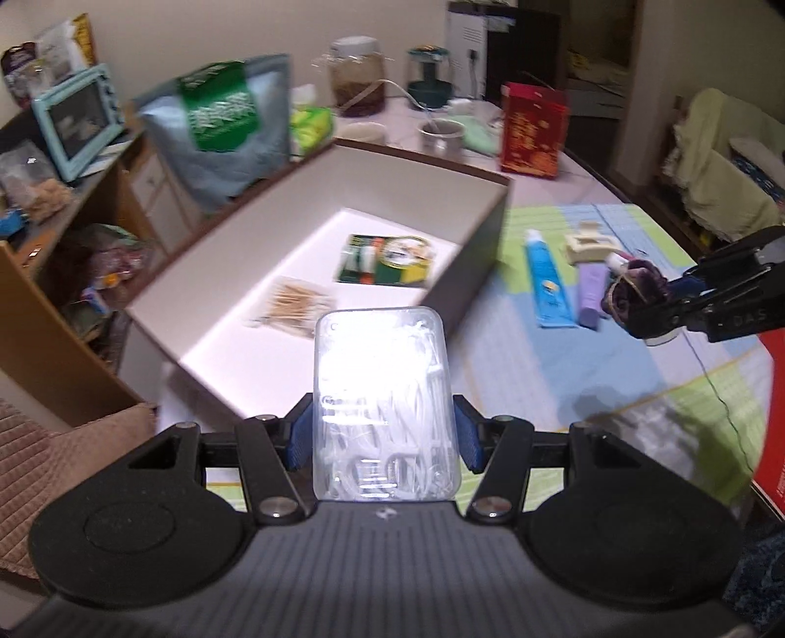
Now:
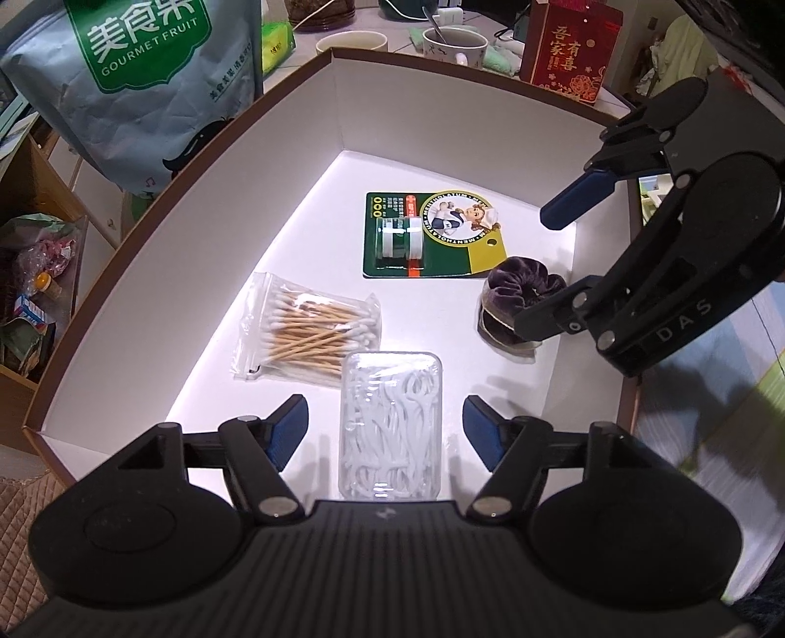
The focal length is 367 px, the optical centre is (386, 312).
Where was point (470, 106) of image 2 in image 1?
[414, 178]
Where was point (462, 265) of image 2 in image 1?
[398, 278]
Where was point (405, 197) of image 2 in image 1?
[376, 238]
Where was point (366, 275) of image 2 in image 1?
[334, 280]
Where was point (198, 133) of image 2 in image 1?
[249, 183]
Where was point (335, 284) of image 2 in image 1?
[318, 284]
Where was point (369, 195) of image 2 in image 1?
[352, 235]
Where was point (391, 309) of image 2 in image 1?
[347, 300]
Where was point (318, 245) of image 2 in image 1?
[314, 262]
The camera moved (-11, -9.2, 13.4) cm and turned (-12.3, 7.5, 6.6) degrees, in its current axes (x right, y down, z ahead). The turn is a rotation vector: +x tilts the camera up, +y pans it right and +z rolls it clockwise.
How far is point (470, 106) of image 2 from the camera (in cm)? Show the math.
In image 1: (414, 178)
Lens distortion: too large to triangulate
Estimated depth: about 25.0 cm
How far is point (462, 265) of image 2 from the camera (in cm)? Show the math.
In image 1: (398, 278)
Lens distortion: small
Corrected for the turn = (398, 278) rotated by (12.3, -7.5, -6.6) degrees = (340, 197)
Shift in x = 340 - 462 = -122 px
Pixels from centre = 340 - 386 = -46 px
Depth = (focal length * move right - pixels from centre * move ahead) / shift = (367 * (-11) - (-46) * 13.4) / (-122) = (-4037 - (-616.4)) / (-122) = -3420.6 / (-122) = 28.0 cm
